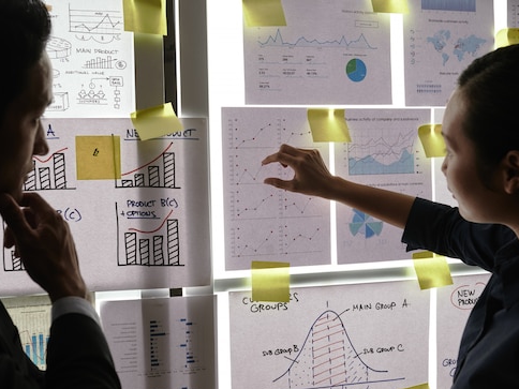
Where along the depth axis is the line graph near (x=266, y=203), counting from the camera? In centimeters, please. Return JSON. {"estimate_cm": 153.3}
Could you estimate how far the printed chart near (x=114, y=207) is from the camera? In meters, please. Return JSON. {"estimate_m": 1.465}
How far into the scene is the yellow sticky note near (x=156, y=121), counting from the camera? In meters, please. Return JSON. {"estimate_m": 1.460}
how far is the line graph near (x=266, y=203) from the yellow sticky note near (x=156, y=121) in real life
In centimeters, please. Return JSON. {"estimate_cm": 23.6}
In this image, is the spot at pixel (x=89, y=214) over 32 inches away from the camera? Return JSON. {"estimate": true}
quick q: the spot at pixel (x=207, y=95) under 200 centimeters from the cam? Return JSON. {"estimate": true}
